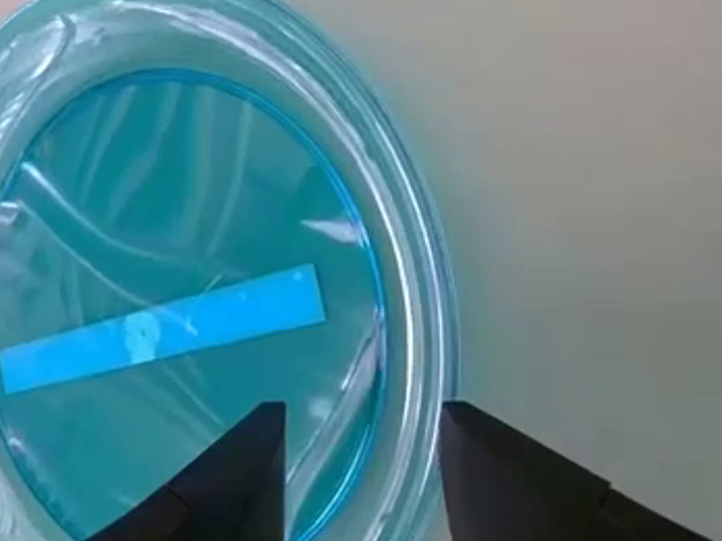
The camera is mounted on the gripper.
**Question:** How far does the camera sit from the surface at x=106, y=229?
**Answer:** 17.1cm

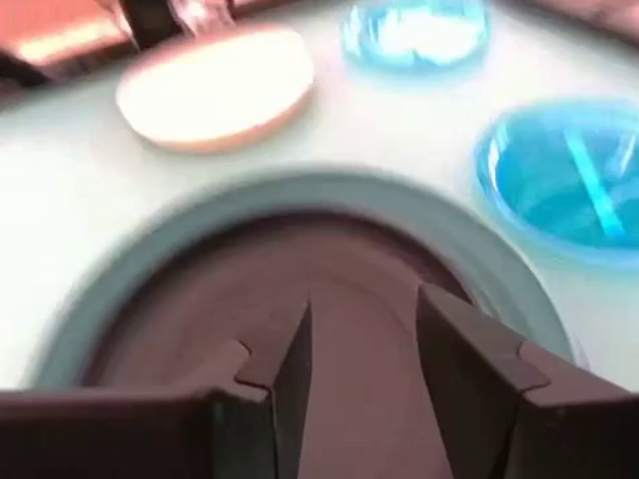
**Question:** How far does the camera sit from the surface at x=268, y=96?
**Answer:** 41.1cm

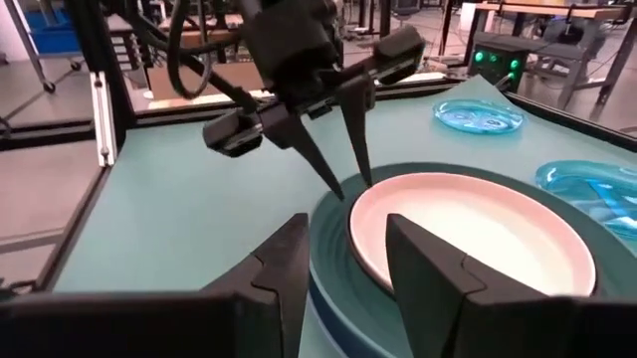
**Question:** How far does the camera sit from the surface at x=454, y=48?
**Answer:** 444.6cm

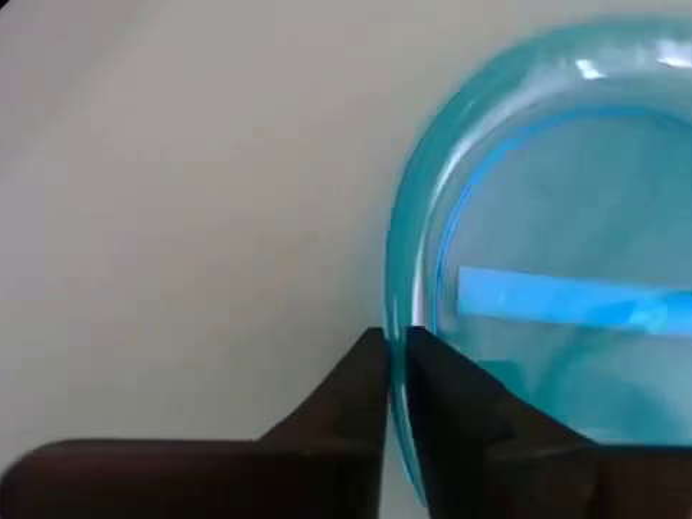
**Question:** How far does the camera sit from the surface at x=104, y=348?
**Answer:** 10.7cm

